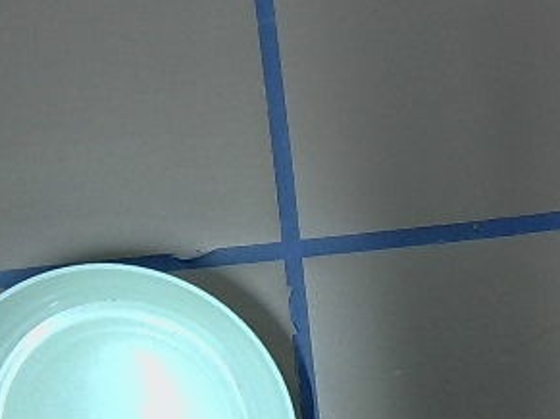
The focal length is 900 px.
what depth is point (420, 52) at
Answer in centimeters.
47.3 cm
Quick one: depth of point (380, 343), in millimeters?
483 mm
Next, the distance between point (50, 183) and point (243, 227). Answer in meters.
0.105 m
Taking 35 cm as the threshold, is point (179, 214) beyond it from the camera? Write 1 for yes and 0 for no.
1
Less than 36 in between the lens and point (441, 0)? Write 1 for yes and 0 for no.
1
